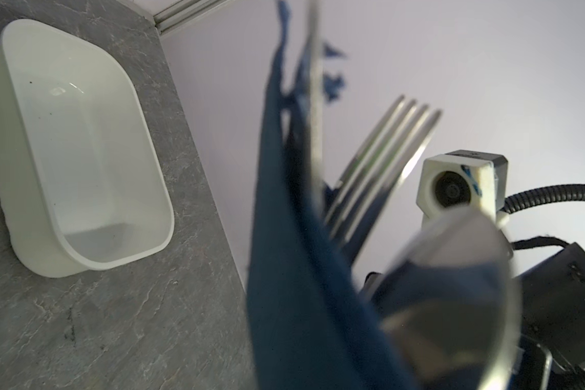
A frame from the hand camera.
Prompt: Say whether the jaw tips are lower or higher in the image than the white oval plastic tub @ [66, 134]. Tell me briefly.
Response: The jaw tips are lower in the image.

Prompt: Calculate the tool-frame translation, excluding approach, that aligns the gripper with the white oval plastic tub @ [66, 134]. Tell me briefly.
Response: You'd move 11.5 inches left and 2.9 inches down.

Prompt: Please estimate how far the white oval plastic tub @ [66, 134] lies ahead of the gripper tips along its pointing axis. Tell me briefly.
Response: 12.6 inches more.

